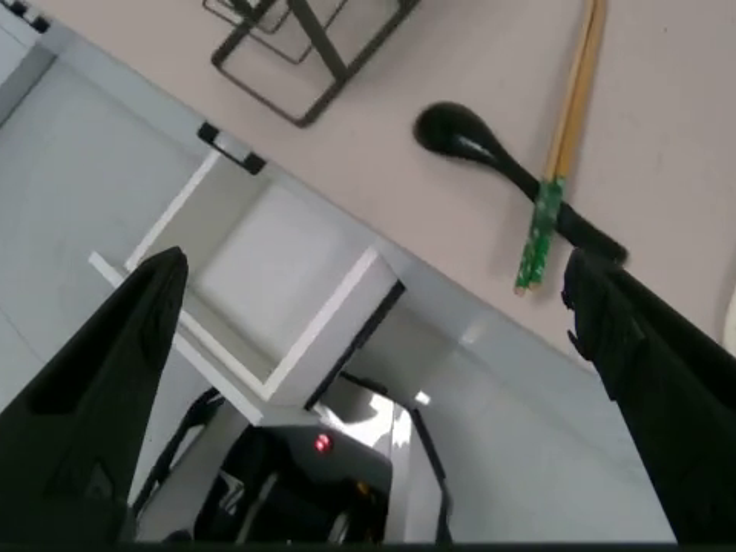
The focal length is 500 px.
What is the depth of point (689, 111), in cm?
29.6
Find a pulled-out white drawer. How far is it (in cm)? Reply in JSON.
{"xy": [292, 276], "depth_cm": 78.0}
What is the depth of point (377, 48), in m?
0.37
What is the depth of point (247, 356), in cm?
71.7
